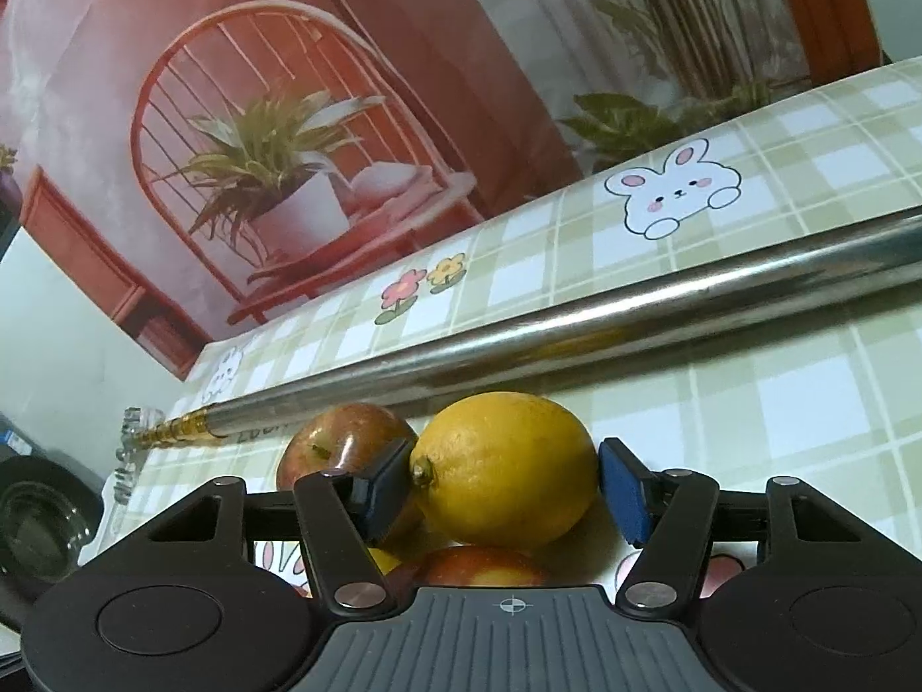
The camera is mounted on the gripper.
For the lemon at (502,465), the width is 2.1 inches.
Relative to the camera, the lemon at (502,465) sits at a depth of 4.9 inches.
